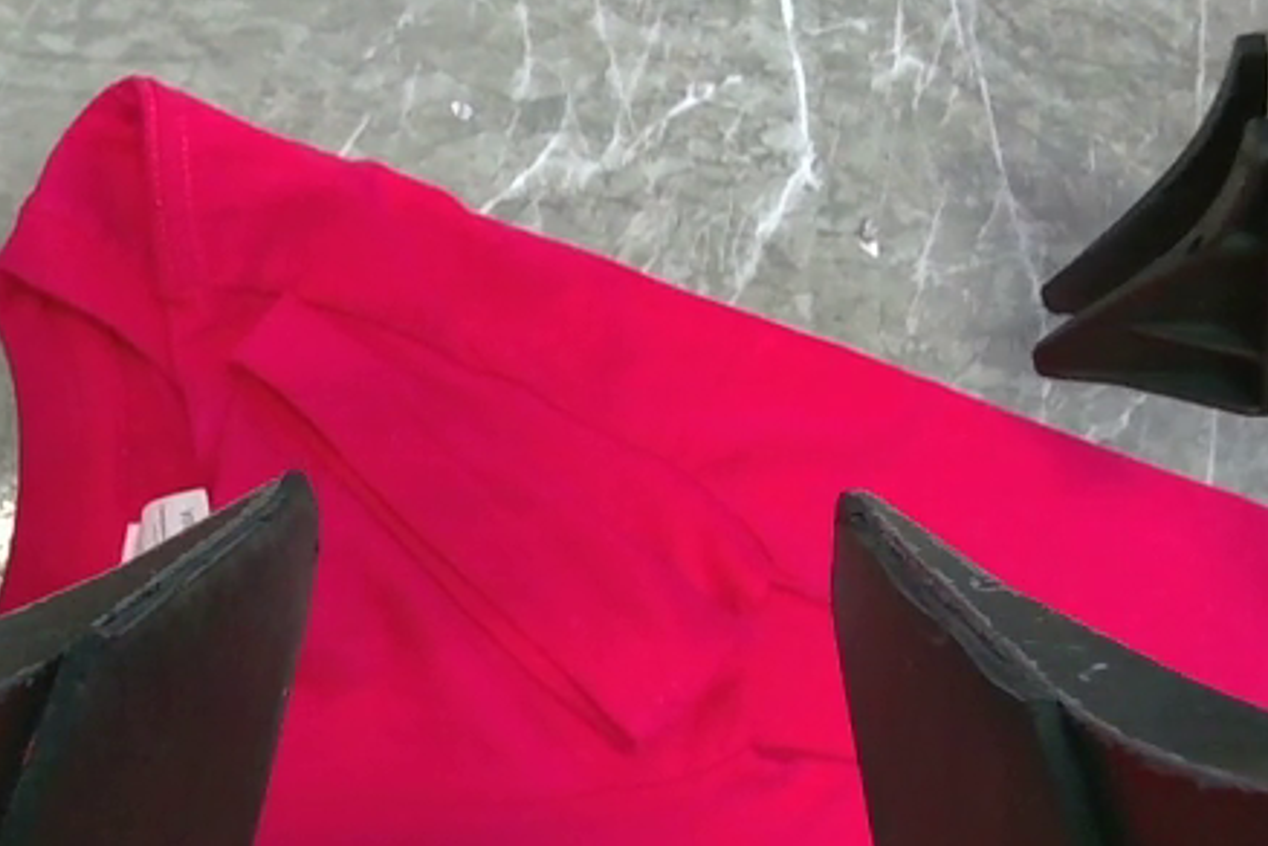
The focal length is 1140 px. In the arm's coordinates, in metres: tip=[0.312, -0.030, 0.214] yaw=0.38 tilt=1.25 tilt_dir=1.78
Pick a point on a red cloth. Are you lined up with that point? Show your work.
Red cloth: pixel (565, 821)
Where the gripper would land, going straight down: (271, 639)
Offset right in the picture ≈ 0.093 m
Offset up in the picture ≈ -0.048 m
Picture right, in the arm's axes = (cos(yaw), sin(yaw)) = (cos(0.38), sin(0.38)) = (0.929, 0.371)
Picture up, in the arm's axes = (-sin(yaw), cos(yaw)) = (-0.371, 0.929)
Move = offset right × picture right + offset up × picture up = 0.093 × (0.929, 0.371) + (-0.048) × (-0.371, 0.929) = (0.104, -0.010) m
New position = tip + move = (0.312, -0.030) + (0.104, -0.010) = (0.416, -0.040) m
Length of the move = √(0.104² + (-0.010)²) = 0.104 m
Lined up (within 0.02 m)? 0.104 ≥ 0.02, so no
